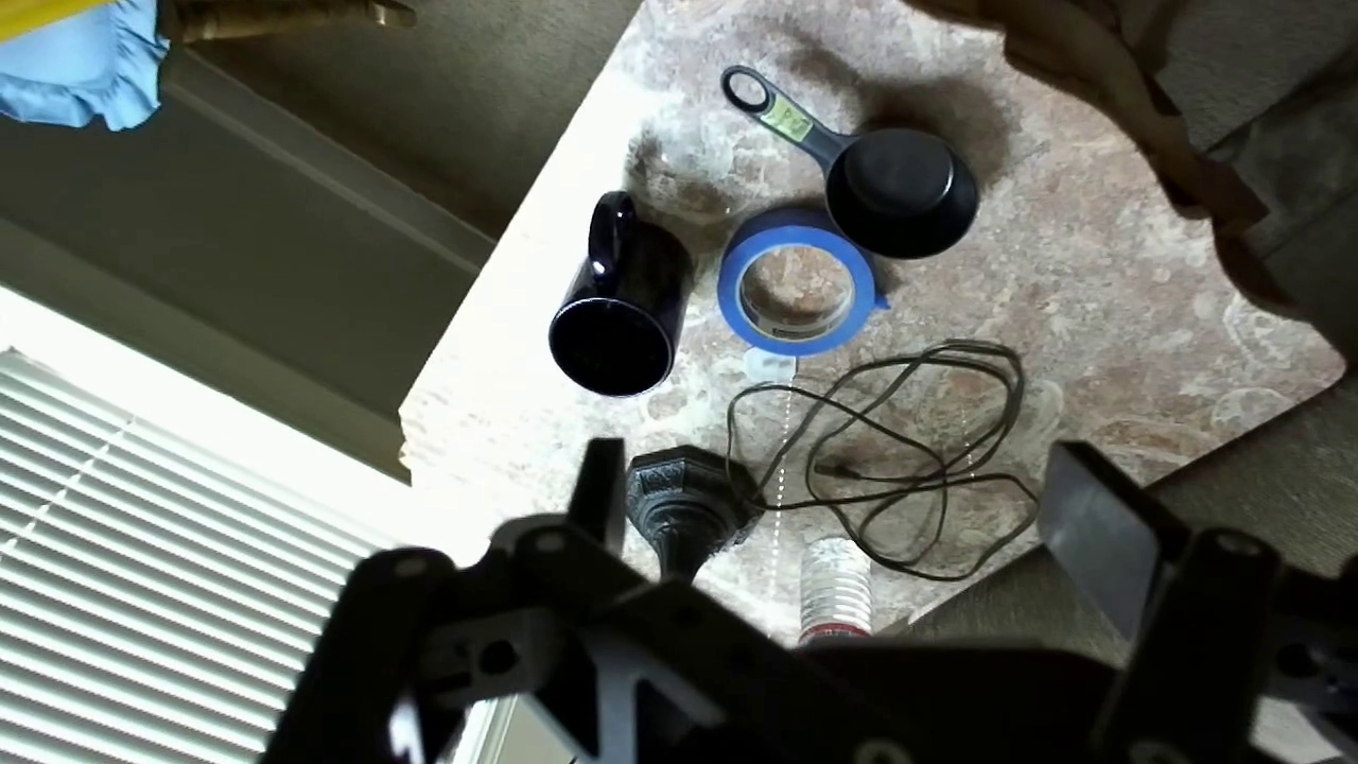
From the image, the width of the black mug is estimated at 7.3 centimeters.
The black measuring cup at (902, 196) and the blue tape roll at (733, 292) are 12.6 centimeters apart.
End to end, the black mug spans about 12.3 centimeters.
